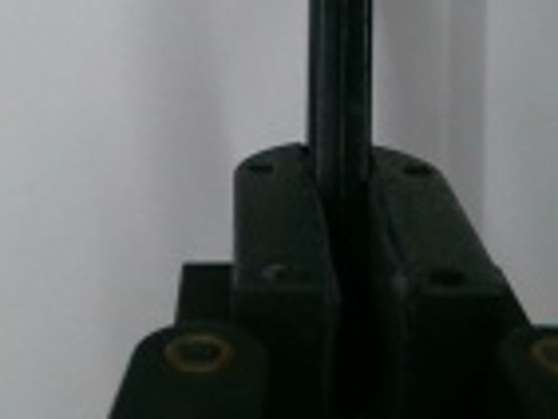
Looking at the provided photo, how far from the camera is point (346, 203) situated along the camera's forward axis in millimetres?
91

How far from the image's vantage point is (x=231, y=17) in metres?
0.137

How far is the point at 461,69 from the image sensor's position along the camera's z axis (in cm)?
13.3

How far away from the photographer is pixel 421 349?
0.074m

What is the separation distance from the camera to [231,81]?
137 mm

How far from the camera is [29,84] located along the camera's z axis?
0.138 meters

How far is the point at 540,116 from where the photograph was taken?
0.440 feet
